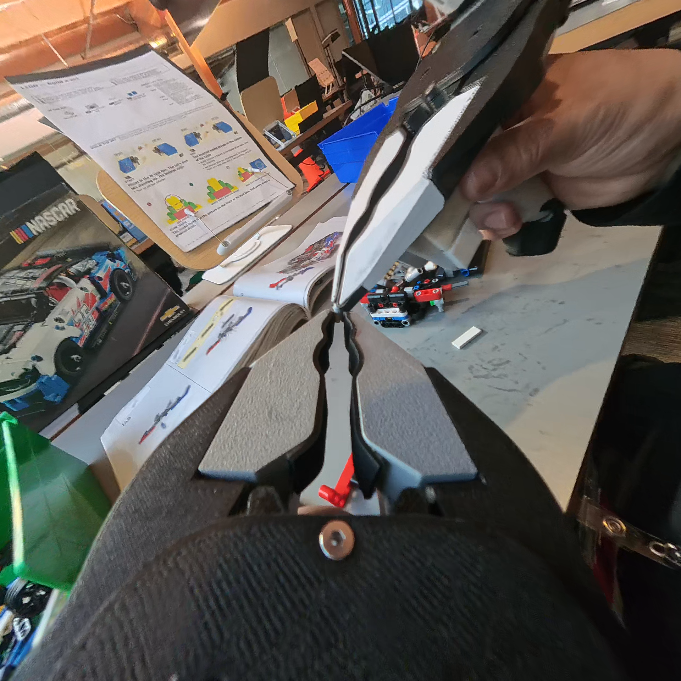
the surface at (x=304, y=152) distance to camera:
2111 millimeters
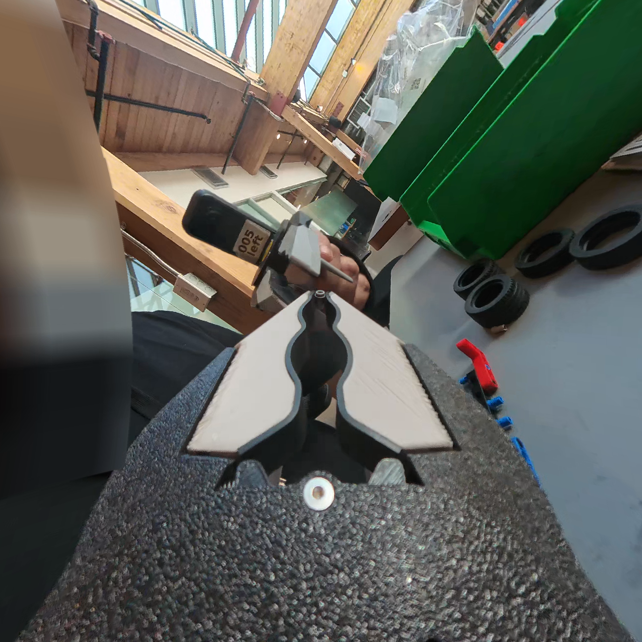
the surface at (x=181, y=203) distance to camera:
3279 millimeters
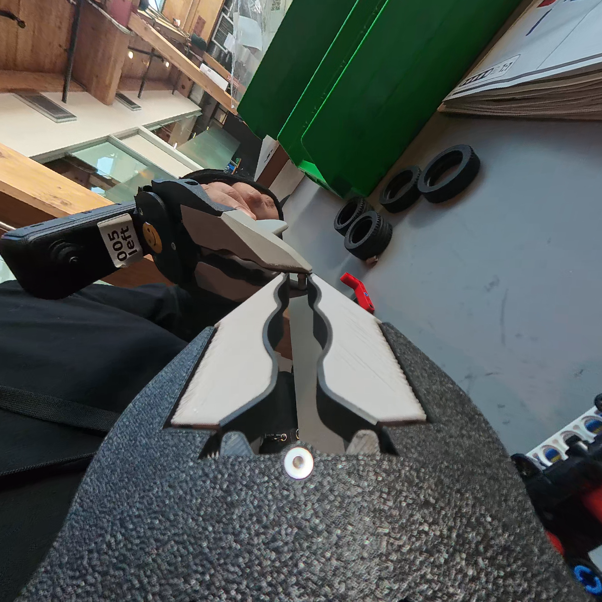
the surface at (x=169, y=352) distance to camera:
318 millimeters
